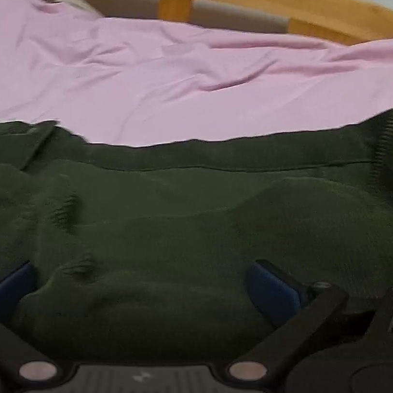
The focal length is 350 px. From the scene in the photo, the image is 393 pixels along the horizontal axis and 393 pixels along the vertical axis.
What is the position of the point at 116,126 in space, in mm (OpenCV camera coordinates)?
(-76, -67, 333)

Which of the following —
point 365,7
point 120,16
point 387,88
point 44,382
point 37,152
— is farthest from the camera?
point 120,16

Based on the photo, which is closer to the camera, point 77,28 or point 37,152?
point 37,152

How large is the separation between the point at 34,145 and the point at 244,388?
0.752ft

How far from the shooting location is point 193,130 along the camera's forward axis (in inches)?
13.17

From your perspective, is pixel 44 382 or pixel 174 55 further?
pixel 174 55

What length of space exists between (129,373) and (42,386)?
0.050 ft

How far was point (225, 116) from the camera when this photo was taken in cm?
35.6

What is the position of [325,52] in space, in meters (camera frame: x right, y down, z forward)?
(0.175, -0.185, 0.426)

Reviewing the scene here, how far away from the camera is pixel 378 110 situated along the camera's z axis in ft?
1.081

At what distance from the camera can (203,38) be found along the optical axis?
1.505 feet

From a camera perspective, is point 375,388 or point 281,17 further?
point 281,17

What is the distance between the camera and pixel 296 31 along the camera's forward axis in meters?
0.453

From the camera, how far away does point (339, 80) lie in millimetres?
383

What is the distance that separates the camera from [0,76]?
37.6 cm

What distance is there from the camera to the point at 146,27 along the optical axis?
476 millimetres

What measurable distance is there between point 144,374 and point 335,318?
5.0 centimetres

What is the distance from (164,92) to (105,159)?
16.9cm

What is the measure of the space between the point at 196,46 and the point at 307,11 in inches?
6.56

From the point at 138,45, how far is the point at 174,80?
98mm

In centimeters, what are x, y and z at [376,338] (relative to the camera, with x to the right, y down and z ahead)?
(4.0, 3.1, 6.7)

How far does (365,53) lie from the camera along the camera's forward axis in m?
0.405

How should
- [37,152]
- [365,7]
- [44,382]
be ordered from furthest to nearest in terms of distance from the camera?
[365,7], [37,152], [44,382]
